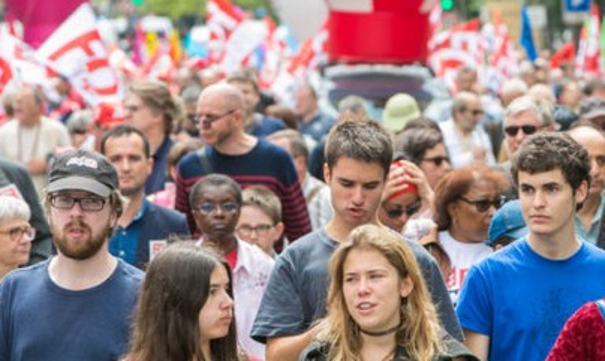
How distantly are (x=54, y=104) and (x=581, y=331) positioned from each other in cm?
2893

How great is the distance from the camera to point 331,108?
122ft

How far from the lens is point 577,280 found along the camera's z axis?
1195 cm

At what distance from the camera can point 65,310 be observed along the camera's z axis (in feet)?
36.7

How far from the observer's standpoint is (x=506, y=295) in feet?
39.2

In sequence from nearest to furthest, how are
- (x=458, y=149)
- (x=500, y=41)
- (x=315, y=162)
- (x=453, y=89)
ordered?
(x=315, y=162) → (x=458, y=149) → (x=453, y=89) → (x=500, y=41)

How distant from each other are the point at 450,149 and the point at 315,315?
15665mm

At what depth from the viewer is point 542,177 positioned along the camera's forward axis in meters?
12.1

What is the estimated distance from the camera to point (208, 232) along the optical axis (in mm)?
15661

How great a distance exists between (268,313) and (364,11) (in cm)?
2650

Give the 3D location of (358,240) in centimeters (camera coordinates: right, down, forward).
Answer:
(16, 17, 1077)

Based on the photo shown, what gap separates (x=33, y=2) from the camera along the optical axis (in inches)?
2529

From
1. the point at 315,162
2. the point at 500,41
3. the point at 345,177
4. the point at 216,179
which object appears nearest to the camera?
the point at 345,177

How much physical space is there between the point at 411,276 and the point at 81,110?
2514cm

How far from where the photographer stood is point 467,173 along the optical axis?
15.0 meters

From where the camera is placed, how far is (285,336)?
11.9 m

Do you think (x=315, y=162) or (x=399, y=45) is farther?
(x=399, y=45)

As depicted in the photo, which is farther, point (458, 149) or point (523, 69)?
point (523, 69)

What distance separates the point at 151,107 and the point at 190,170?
2.39 metres

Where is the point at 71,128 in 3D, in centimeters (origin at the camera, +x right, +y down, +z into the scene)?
(-183, -41, 3044)

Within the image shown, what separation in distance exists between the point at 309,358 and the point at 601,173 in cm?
690

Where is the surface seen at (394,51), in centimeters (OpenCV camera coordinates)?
(92, -129, 3844)

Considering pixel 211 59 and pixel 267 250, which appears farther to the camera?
pixel 211 59
